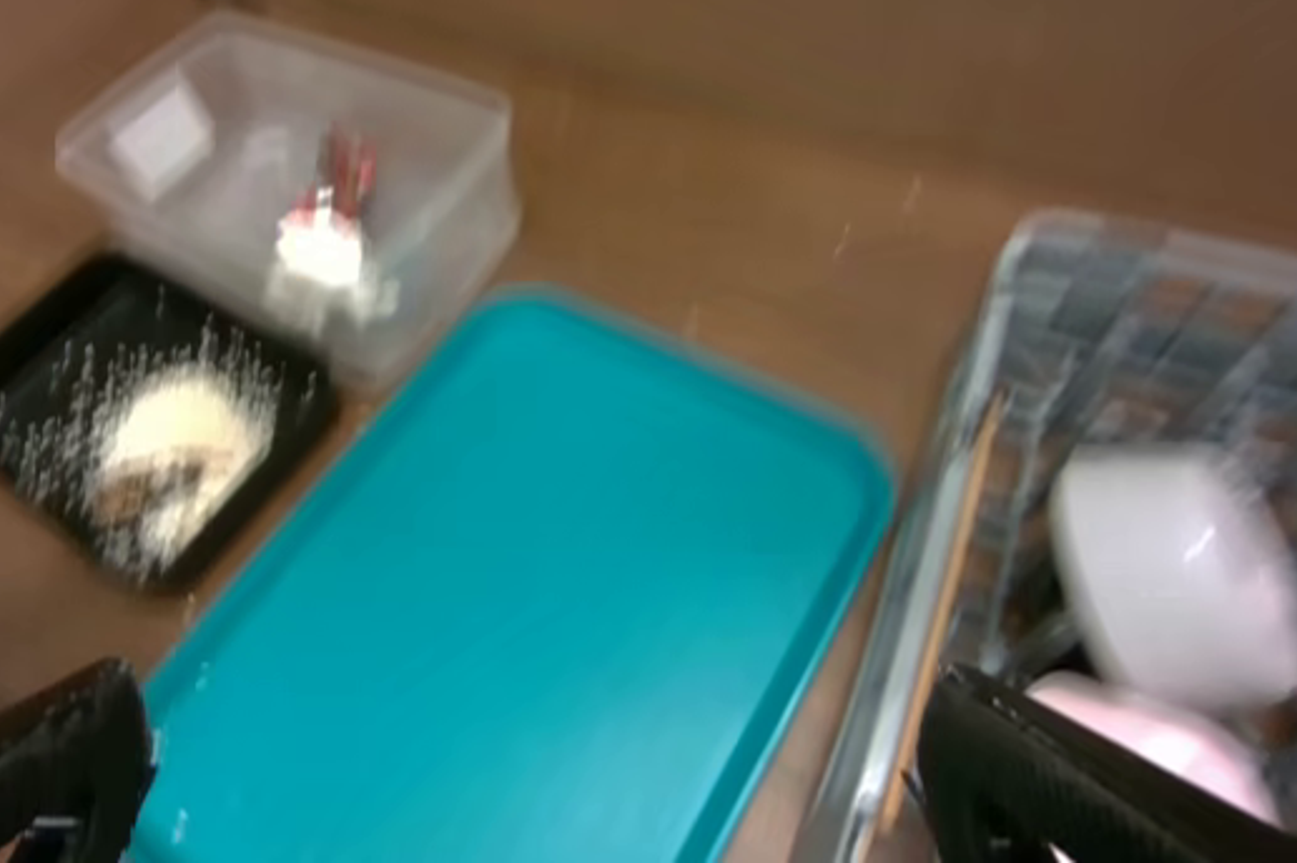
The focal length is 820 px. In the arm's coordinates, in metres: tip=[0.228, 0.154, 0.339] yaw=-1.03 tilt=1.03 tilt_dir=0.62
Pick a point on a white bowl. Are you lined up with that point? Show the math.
White bowl: pixel (1175, 565)
Going straight down, the gripper lands: below the picture
Error right in the picture ≈ 0.218 m
Error up in the picture ≈ 0.100 m
Picture right, in the arm's axes = (cos(yaw), sin(yaw)) = (cos(-1.03), sin(-1.03)) = (0.515, -0.857)
Picture up, in the arm's axes = (-sin(yaw), cos(yaw)) = (0.857, 0.515)
Move = error right · picture right + error up · picture up = 0.218 · (0.515, -0.857) + 0.100 · (0.857, 0.515) = (0.198, -0.135) m
Target = tip + move = (0.228, 0.154) + (0.198, -0.135) = (0.426, 0.019) m
Distance to move = √(0.198² + (-0.135)²) = 0.240 m
Lined up (within 0.02 m)? 0.240 ≥ 0.02, so no
